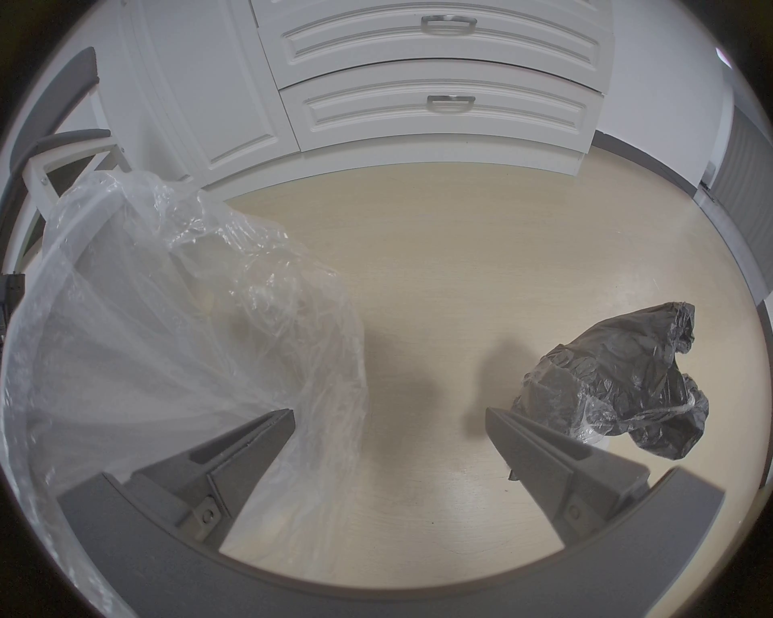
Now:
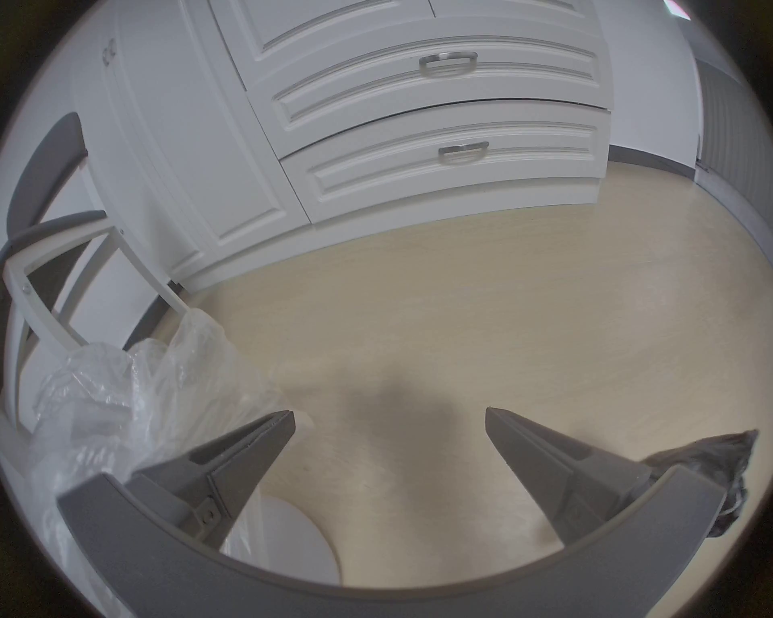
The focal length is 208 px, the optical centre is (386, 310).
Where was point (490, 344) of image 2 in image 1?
[439, 256]
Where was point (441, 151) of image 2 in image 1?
[430, 98]
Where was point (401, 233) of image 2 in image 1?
[383, 169]
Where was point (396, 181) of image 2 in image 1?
[385, 120]
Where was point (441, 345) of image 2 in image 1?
[397, 252]
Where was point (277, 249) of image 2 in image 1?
[265, 175]
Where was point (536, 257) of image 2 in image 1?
[499, 201]
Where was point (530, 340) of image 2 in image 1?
[475, 258]
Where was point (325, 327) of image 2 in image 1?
[301, 237]
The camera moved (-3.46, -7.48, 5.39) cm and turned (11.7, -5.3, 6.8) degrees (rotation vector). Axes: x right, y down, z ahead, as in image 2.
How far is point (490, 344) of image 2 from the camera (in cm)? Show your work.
In image 1: (439, 256)
Lens distortion: too large to triangulate
Depth by eye ≈ 25.5 cm
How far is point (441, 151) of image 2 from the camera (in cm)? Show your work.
In image 1: (430, 98)
Lens distortion: too large to triangulate
Depth by eye ≈ 36.5 cm
